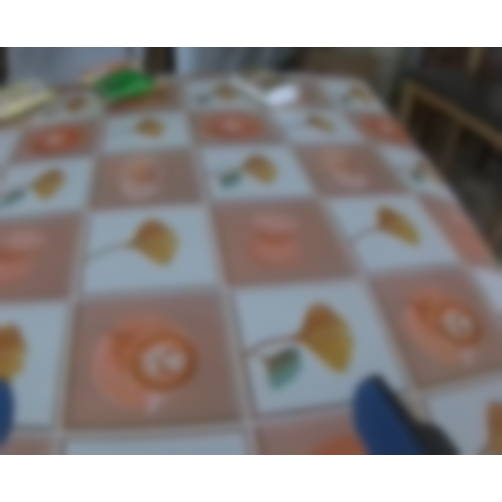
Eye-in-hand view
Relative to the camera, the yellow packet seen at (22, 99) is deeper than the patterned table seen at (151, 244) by 171 millimeters.
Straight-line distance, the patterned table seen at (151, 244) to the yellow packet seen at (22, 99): 348 millimeters.
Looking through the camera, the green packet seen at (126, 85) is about 475 millimeters away.
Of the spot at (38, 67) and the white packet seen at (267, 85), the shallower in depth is the white packet seen at (267, 85).
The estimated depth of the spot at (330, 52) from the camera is 1418 millimeters.
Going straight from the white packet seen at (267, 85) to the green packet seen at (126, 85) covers 178 millimeters.
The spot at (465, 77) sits 974 millimeters from the camera.
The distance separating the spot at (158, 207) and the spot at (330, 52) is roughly 1346 millimeters.
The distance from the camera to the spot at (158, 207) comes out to 335 millimeters.
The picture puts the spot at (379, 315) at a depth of 268 millimeters.
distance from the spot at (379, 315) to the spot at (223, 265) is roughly 112 millimeters
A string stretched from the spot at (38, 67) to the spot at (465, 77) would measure 1372 millimeters.
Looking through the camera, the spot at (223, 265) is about 291 millimeters away.
